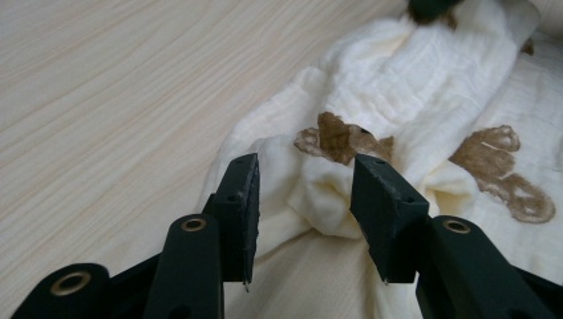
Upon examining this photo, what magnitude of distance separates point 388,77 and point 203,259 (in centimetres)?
14.8

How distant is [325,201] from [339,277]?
0.149 feet

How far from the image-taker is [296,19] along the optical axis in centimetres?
23.3

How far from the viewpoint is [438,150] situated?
0.133m

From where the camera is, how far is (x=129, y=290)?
0.063 m

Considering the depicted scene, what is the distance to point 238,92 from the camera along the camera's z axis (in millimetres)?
192

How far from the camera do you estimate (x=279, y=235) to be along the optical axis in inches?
5.51

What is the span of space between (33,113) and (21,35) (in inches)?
3.28

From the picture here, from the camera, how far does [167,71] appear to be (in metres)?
0.201

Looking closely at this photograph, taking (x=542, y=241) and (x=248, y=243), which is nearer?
(x=248, y=243)

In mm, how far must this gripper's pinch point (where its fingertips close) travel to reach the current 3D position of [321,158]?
12

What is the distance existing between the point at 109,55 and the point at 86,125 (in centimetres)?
6.3

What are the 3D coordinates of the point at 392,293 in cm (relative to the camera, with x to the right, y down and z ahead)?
(4.9, 5.8, 12.6)

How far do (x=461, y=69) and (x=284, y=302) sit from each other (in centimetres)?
16.8

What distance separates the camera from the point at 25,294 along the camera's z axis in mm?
129

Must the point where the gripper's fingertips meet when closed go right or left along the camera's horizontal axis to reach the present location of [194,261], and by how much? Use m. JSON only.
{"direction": "left", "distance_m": 0.027}

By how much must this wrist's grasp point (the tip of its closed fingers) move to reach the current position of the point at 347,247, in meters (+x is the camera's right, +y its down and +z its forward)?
(0.023, 0.036, 0.029)

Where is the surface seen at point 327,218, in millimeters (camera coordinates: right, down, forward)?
(18, 24, 117)

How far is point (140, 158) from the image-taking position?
16.5 cm

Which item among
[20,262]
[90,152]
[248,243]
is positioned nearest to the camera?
[248,243]

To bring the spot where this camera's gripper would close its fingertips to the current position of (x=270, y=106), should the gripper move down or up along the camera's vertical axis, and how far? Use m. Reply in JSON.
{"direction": "up", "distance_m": 0.041}

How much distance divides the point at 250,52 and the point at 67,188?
144 millimetres

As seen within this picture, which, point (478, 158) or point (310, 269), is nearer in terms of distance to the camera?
point (310, 269)

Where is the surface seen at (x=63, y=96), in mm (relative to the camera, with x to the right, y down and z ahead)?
(-143, -41, 187)

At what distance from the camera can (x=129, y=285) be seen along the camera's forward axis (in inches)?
2.47

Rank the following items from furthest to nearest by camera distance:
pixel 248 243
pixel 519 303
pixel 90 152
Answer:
pixel 90 152, pixel 248 243, pixel 519 303

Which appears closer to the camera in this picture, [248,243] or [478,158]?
[248,243]
